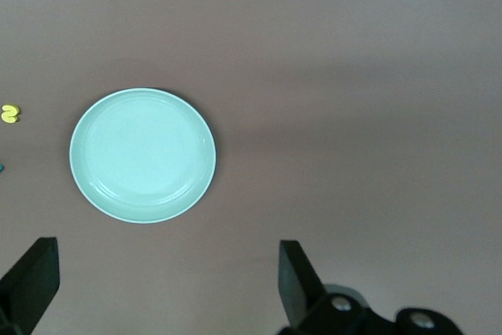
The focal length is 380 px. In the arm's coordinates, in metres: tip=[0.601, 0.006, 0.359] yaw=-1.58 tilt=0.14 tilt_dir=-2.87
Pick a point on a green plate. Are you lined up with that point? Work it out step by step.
Green plate: at (141, 155)
Where the gripper would land: (176, 91)
Error right in the image ≈ -0.051 m
Error up in the image ≈ -0.090 m
Image right, in the arm's axes = (cos(yaw), sin(yaw)) = (cos(-1.58), sin(-1.58)) = (-0.009, -1.000)
Image up, in the arm's axes = (-sin(yaw), cos(yaw)) = (1.000, -0.009)
Move = error right × image right + error up × image up = -0.051 × (-0.009, -1.000) + (-0.090) × (1.000, -0.009) = (-0.090, 0.052) m
New position = tip + move = (0.601, 0.006) + (-0.090, 0.052) = (0.511, 0.058) m
Distance to move = √((-0.090)² + 0.052²) = 0.104 m
Lined up (within 0.02 m)? 0.104 ≥ 0.02, so no
